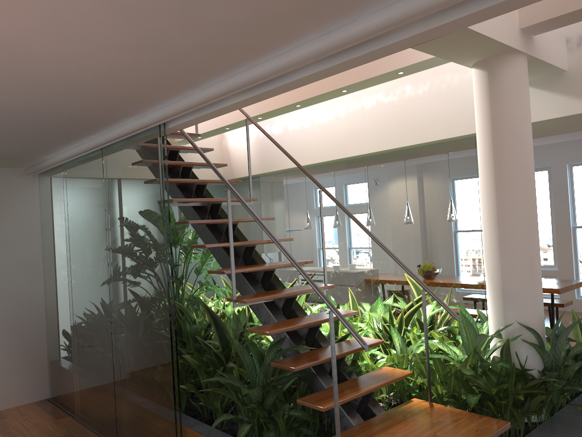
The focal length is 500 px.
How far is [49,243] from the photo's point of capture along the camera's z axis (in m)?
4.98

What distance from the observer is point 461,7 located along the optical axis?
1696 millimetres

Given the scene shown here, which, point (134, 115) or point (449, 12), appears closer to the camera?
point (449, 12)

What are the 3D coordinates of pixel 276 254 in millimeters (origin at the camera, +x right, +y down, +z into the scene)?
(-178, 443, 6185)

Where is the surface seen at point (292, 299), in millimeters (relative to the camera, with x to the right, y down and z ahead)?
(9, 530, 3300)

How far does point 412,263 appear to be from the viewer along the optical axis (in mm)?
4726

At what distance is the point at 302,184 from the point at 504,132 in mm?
2975

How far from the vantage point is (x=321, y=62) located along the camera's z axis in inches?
86.0

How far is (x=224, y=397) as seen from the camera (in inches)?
128

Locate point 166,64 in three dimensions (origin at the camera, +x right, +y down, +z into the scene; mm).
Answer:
(-548, -679, 2226)

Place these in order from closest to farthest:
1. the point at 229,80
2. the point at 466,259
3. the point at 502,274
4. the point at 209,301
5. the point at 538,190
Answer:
the point at 229,80 → the point at 502,274 → the point at 466,259 → the point at 209,301 → the point at 538,190

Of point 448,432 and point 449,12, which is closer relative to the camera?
point 449,12

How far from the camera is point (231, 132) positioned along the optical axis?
656 cm

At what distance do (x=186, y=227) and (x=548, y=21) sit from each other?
369 centimetres

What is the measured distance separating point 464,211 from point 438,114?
2.81 ft

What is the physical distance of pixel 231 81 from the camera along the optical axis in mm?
2403

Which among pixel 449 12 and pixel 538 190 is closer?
pixel 449 12

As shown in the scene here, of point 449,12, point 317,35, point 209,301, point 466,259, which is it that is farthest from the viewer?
point 209,301

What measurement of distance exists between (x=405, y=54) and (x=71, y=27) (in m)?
2.50

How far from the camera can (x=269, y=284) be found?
11.4 ft

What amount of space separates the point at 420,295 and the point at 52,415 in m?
3.50

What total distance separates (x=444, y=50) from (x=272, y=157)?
3213 millimetres

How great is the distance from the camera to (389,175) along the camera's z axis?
4.89 metres
